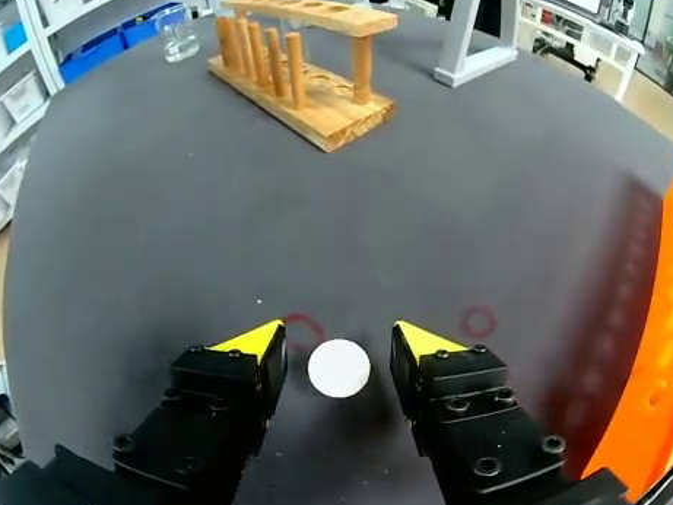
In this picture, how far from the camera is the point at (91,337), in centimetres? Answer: It's 13.6 centimetres away.
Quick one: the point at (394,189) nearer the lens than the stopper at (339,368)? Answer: No.
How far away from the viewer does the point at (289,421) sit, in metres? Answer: Estimated at 0.116 metres.
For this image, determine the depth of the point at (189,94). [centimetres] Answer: Roughly 28.0 centimetres.
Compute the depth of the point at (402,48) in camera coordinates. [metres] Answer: The camera is 0.310 metres from the point at (402,48).
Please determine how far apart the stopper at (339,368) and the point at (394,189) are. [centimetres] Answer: 11.7 centimetres or so.
